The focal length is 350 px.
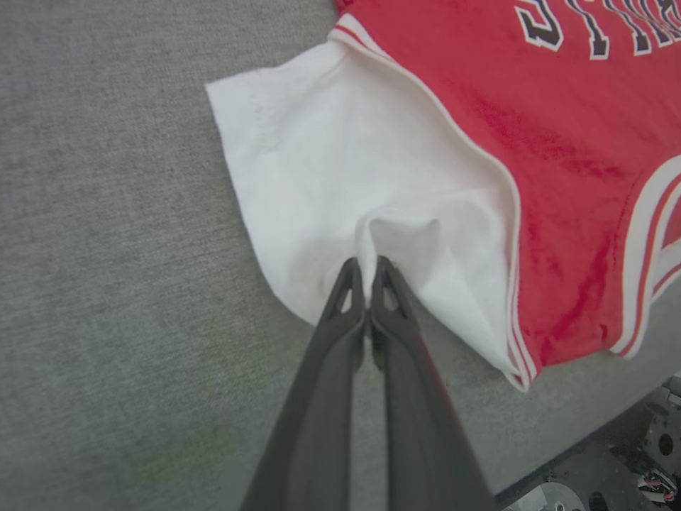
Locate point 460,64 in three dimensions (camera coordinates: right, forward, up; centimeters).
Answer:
(5.2, 14.5, 8.3)

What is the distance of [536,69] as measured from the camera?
6.24 inches

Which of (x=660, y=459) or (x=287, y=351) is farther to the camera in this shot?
(x=660, y=459)

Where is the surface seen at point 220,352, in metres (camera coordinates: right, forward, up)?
(-0.041, 0.120, -0.033)

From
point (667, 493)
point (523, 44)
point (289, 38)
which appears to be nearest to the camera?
point (289, 38)

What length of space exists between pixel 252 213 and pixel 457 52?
0.114 m

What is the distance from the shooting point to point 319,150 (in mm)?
125

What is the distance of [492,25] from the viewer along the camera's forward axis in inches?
6.09

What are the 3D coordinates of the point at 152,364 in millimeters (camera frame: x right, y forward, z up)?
(-61, 115, -35)

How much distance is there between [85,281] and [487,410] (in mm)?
159

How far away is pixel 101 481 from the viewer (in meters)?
0.110

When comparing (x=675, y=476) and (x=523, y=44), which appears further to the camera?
(x=675, y=476)

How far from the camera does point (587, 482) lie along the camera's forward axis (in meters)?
0.353

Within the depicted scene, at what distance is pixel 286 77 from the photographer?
122 millimetres

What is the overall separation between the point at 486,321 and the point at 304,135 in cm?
9.3

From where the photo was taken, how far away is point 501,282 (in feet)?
0.416

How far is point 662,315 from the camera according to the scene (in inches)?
6.83

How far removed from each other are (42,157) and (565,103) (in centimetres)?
21.8

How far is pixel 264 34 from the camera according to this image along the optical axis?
5.25 inches

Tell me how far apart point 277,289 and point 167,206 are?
4.7cm

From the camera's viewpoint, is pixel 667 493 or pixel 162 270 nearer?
pixel 162 270

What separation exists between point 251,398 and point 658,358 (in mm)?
208

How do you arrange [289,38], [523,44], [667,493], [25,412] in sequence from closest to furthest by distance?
[25,412]
[289,38]
[523,44]
[667,493]
